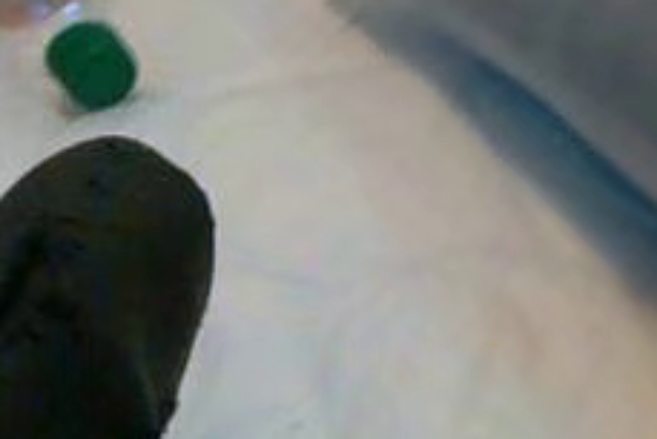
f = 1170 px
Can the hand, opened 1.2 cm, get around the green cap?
No
